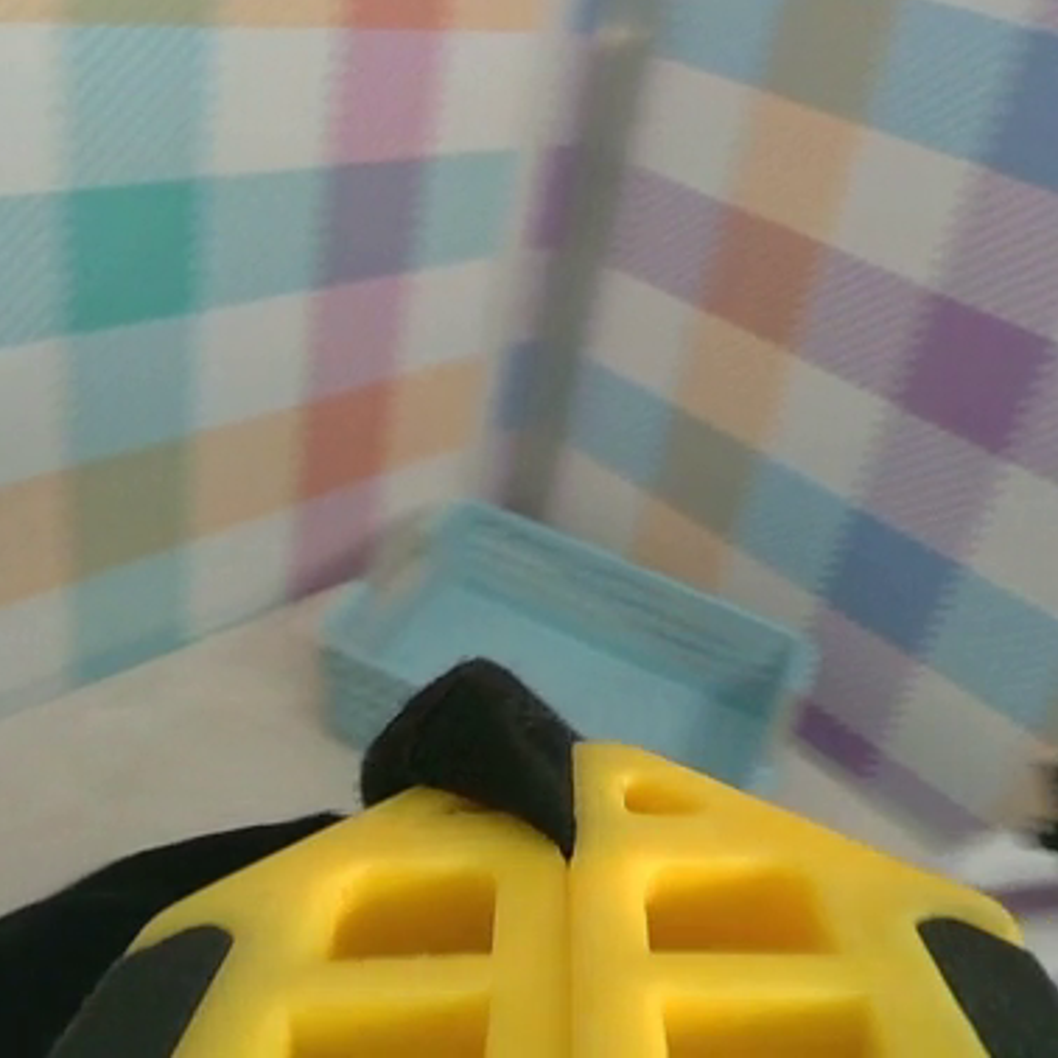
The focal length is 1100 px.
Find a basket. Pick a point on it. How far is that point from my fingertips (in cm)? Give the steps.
Where the fingertips would meet: pixel (569, 805), depth ≈ 9.3 cm
Basket: pixel (653, 664), depth ≈ 84.7 cm
Forward = object depth - fingertip depth = 84.7 - 9.3 = 75.4 cm
Right of the fingertips ≈ 7.1 cm
Down from the fingertips ≈ 17.6 cm
Distance = √(forward² + right² + down²) = √(75.4² + 7.1² + 17.6²) = 77.8 cm
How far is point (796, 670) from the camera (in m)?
0.759
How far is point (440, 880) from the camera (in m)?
0.071
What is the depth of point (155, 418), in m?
0.695
